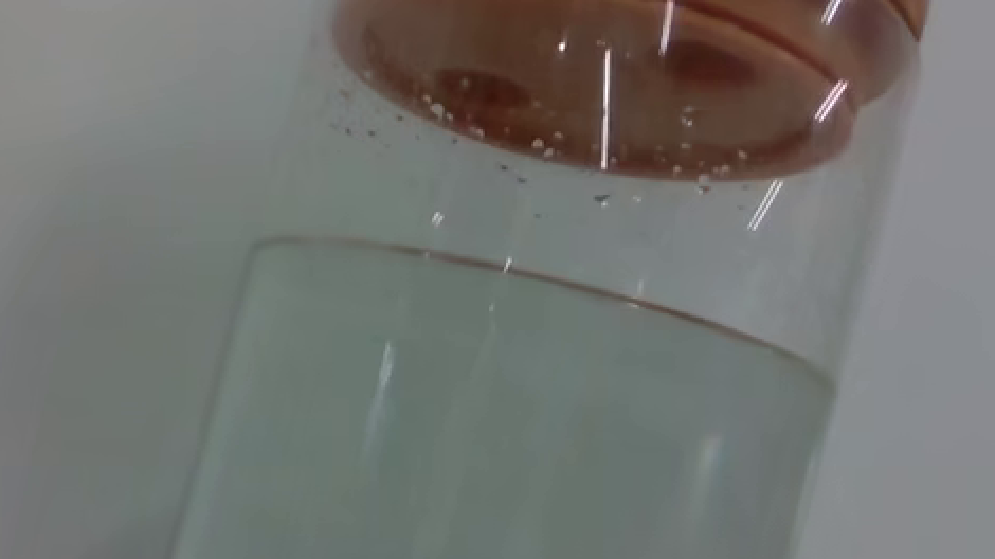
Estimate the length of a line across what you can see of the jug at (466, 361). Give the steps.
Physical size ≈ 13.7 cm
Opposite edges: (240, 308), (817, 445)
Apparent size = √((817 − 240)² + (445 − 308)²) = 593 px
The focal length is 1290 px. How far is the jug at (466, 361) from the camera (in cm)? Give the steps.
Depth = focal length × physical size / apparent size = 1290 × 13.7 / 593 = 29.8 cm
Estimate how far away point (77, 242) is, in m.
0.424
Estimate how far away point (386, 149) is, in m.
0.288
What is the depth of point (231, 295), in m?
0.442
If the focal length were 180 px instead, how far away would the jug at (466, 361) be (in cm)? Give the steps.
Depth = focal length × physical size / apparent size = 180 × 13.7 / 593 = 4.2 cm
